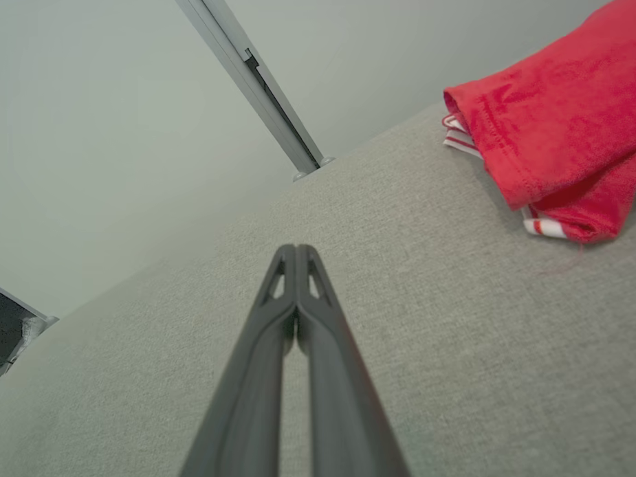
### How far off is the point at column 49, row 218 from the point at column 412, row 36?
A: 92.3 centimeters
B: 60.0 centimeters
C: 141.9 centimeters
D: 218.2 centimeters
A

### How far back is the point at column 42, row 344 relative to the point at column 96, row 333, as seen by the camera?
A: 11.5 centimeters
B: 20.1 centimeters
A

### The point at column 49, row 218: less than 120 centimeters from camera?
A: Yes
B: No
A

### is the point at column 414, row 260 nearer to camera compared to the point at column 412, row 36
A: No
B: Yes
B

